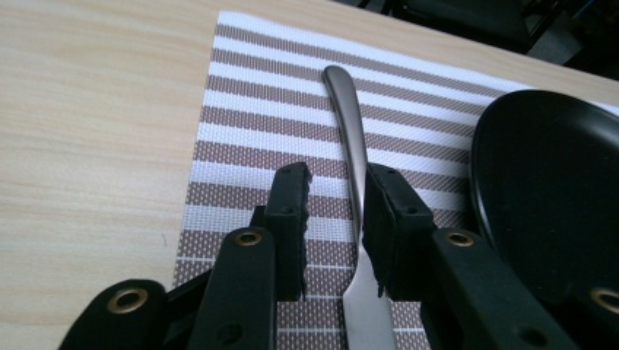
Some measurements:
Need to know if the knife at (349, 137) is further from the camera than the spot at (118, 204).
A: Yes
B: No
A
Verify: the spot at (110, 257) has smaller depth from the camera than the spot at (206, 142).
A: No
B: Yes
B
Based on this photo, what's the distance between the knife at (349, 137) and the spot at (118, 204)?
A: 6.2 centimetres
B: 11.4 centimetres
B
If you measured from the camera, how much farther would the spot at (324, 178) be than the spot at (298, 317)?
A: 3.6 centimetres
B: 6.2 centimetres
A
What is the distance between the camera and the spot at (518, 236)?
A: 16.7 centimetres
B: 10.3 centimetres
A
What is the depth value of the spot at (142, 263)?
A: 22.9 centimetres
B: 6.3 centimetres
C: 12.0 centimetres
C
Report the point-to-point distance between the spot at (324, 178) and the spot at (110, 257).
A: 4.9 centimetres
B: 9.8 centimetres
B
